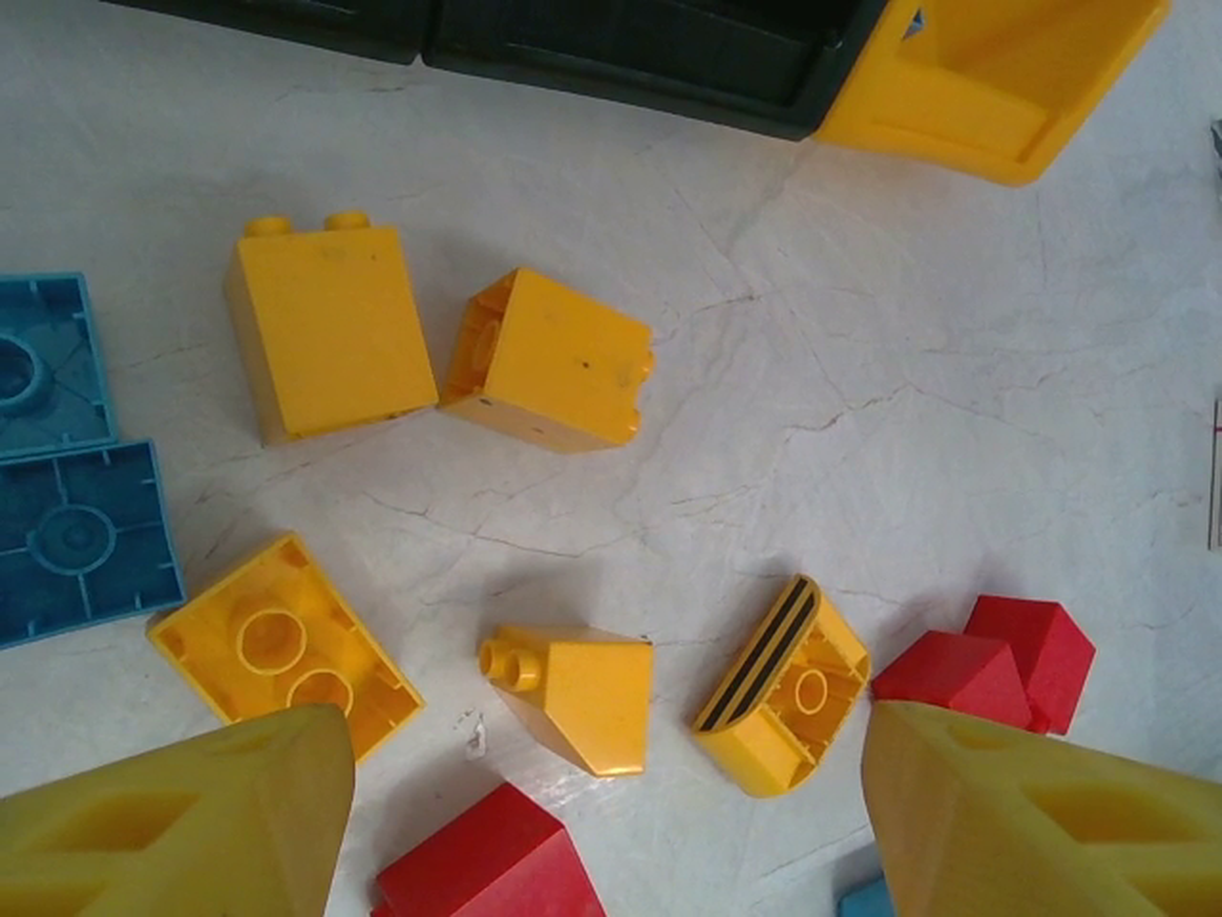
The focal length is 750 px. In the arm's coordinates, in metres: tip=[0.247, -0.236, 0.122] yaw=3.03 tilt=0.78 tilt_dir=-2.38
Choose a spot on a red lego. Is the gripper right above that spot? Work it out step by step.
Red lego: pixel (478, 862)
Where the gripper would land: (401, 662)
Gap right in the image ≈ 0.019 m
Gap up in the image ≈ -0.045 m
Image right, in the arm's axes = (cos(yaw), sin(yaw)) = (cos(3.03), sin(3.03)) = (-0.994, 0.111)
Image up, in the arm's axes = (-sin(yaw), cos(yaw)) = (-0.111, -0.994)
Move = gap right · image right + gap up · image up = 0.019 · (-0.994, 0.111) + (-0.045) · (-0.111, -0.994) = (-0.014, 0.047) m
New position = tip + move = (0.247, -0.236) + (-0.014, 0.047) = (0.233, -0.189) m
Distance to move = √((-0.014)² + 0.047²) = 0.049 m
Lined up (within 0.02 m)? 0.049 ≥ 0.02, so no
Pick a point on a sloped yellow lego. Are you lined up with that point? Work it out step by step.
Sloped yellow lego: pixel (569, 694)
Where the gripper would land: (401, 662)
Gap right in the image ≈ 0.036 m
Gap up in the image ≈ -0.009 m
Image right, in the arm's axes = (cos(yaw), sin(yaw)) = (cos(3.03), sin(3.03)) = (-0.994, 0.111)
Image up, in the arm's axes = (-sin(yaw), cos(yaw)) = (-0.111, -0.994)
Move = gap right · image right + gap up · image up = 0.036 · (-0.994, 0.111) + (-0.009) · (-0.111, -0.994) = (-0.035, 0.013) m
New position = tip + move = (0.247, -0.236) + (-0.035, 0.013) = (0.212, -0.223) m
Distance to move = √((-0.035)² + 0.013²) = 0.037 m
Lined up (within 0.02 m)? 0.037 ≥ 0.02, so no
